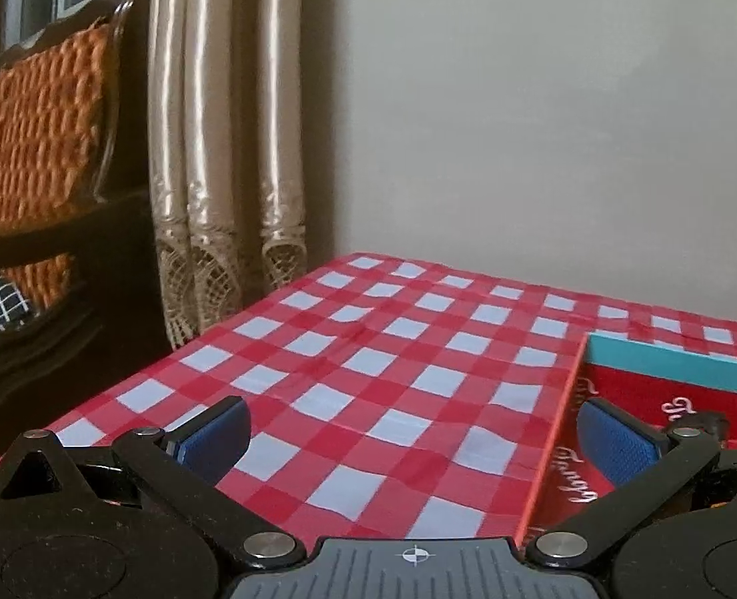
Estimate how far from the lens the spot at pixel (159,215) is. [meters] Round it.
About 0.60 meters from the camera.
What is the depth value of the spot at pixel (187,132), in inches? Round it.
The depth is 22 inches.
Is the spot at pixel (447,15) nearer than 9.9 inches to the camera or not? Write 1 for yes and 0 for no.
0
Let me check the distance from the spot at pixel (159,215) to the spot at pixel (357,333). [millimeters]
348 millimeters or so.
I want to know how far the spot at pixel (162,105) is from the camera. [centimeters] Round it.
Approximately 55 centimeters.
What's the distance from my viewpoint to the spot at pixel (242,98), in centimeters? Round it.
Estimated at 57 centimeters.
